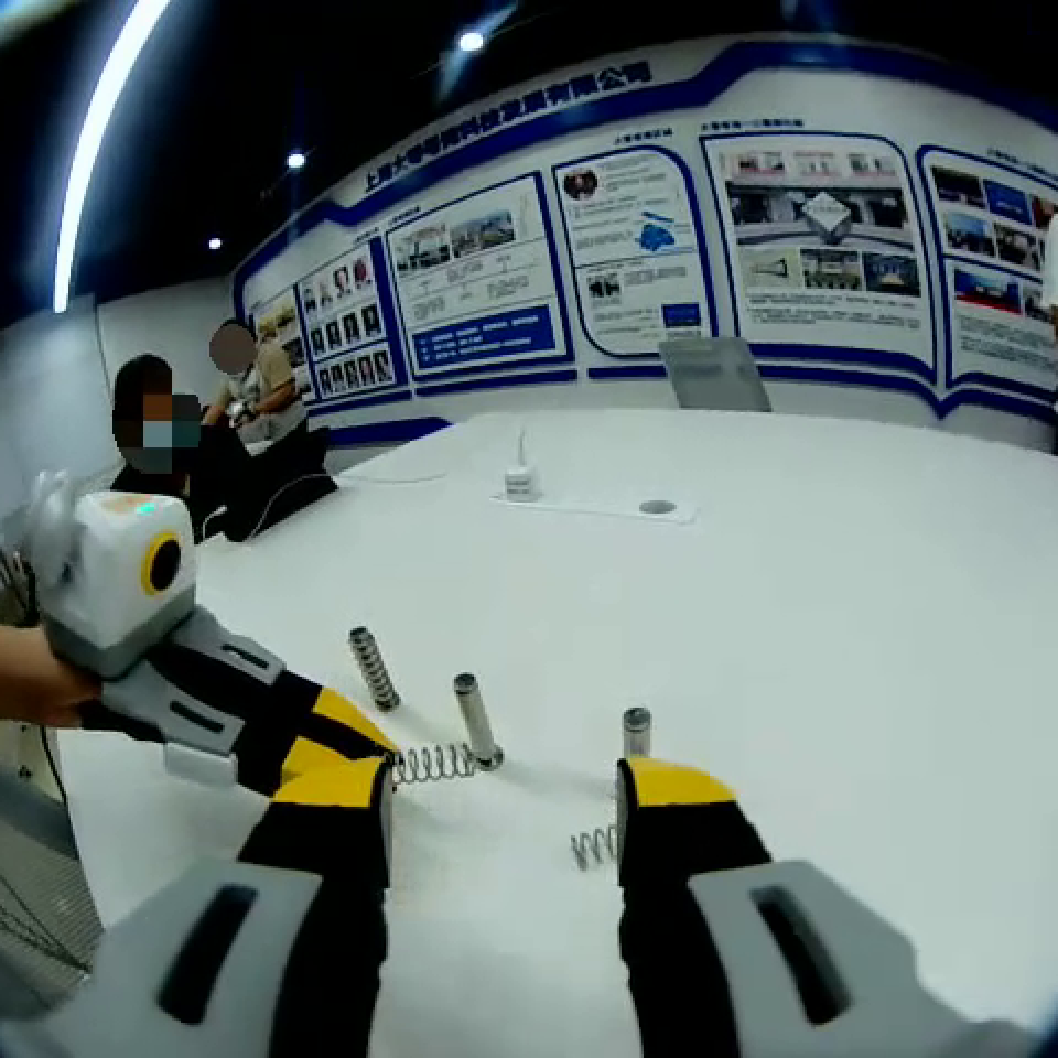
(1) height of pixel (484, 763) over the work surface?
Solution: Its height is 0.0 centimeters.
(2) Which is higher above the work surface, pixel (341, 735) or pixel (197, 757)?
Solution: Pixel (197, 757) is higher.
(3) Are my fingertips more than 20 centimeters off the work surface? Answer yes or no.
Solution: no
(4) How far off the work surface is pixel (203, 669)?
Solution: It's 9.1 centimeters up.
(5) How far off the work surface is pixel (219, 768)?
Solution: It's 7.9 centimeters up.
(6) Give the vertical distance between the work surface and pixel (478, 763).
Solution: Its height is 0.0 centimeters.
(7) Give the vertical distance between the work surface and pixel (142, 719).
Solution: Its height is 10.3 centimeters.
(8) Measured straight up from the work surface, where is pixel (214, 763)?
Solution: Its height is 8.2 centimeters.
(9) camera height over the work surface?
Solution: The camera is at 19.5 centimeters.
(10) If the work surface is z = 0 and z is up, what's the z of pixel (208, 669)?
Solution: Its height is 9.0 centimeters.
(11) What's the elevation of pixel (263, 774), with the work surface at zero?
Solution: Its height is 6.7 centimeters.
